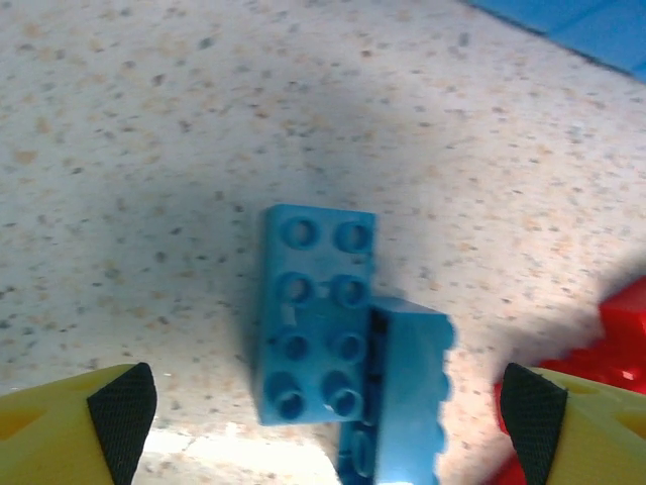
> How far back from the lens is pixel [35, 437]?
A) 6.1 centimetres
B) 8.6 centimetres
A) 6.1 centimetres
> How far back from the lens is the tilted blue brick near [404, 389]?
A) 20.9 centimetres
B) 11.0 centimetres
B) 11.0 centimetres
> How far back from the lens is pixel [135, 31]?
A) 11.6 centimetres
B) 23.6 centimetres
A) 11.6 centimetres
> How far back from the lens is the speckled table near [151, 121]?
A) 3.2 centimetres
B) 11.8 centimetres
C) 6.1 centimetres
B) 11.8 centimetres
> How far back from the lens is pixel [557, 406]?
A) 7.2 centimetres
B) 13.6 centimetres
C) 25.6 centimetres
A) 7.2 centimetres
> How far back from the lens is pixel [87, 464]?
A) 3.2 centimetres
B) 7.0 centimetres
B) 7.0 centimetres
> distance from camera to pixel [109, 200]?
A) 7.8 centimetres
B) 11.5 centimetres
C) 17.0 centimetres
B) 11.5 centimetres
